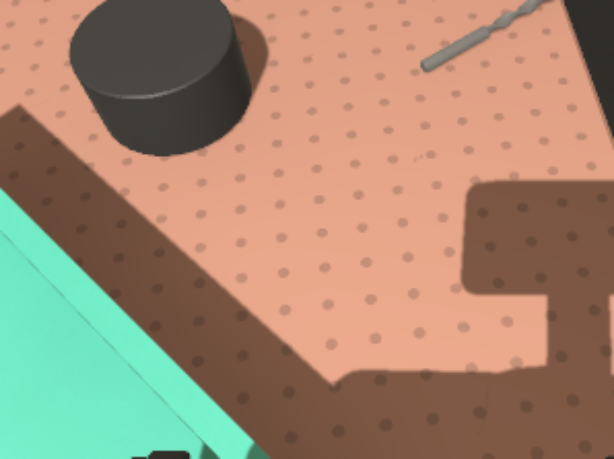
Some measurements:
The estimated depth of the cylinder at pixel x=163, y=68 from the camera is 20.9 centimetres.
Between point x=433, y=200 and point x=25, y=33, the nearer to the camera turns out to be point x=433, y=200.
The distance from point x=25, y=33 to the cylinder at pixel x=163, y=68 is 8.3 centimetres.
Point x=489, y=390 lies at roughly 17.1 centimetres from the camera.
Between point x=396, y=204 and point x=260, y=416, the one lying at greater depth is point x=396, y=204.
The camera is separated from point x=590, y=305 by 17.9 centimetres.
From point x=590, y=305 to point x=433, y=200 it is 5.2 centimetres.
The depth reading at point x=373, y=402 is 17.4 centimetres.
